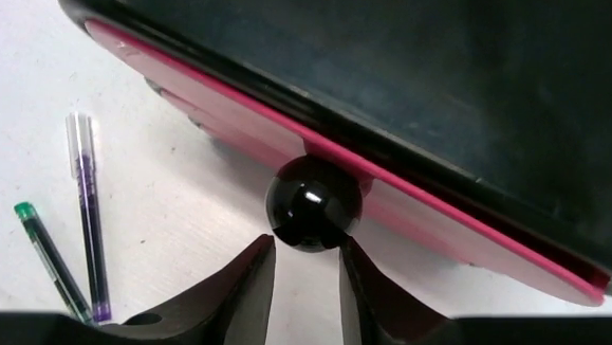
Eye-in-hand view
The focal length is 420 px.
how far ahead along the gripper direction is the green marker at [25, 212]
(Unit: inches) Looks like 3.4 inches.
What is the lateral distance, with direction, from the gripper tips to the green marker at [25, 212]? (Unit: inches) Probably 7.7 inches left.
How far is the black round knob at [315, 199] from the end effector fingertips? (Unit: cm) Around 3.2 centimetres to the black round knob at [315, 199].
